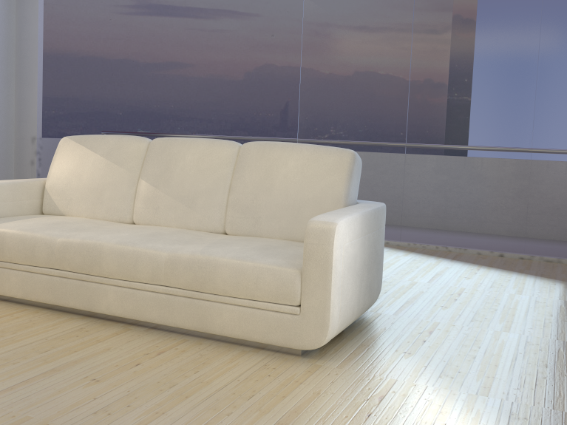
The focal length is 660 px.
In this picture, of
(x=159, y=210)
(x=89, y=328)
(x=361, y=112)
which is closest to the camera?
(x=89, y=328)

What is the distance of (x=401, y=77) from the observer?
18.2 ft

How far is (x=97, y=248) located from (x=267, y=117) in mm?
8569

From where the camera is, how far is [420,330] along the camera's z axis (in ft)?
10.3

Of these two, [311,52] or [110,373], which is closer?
[110,373]

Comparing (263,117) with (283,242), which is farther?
(263,117)

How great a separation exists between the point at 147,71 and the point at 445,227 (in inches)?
266

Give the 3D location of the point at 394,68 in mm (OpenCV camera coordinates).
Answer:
(943, -1227, 5566)

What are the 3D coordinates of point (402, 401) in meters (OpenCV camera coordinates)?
(0.40, 0.64, 2.26)

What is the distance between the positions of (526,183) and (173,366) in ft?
12.2

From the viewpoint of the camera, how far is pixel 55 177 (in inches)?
150

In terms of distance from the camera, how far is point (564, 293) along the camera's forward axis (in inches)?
161

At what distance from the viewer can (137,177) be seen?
3638 millimetres

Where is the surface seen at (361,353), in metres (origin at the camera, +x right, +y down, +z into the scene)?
(0.32, 0.58, 2.75)

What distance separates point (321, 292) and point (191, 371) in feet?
1.90

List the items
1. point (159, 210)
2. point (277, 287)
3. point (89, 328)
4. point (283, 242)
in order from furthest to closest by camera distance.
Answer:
point (159, 210) > point (283, 242) > point (89, 328) > point (277, 287)

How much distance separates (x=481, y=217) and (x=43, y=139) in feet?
15.6

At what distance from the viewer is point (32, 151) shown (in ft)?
23.6

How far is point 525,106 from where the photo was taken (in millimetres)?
5188

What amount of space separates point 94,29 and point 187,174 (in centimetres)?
782

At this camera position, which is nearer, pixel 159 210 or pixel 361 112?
pixel 159 210

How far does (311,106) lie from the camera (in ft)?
19.3

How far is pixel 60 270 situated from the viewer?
3.12 metres
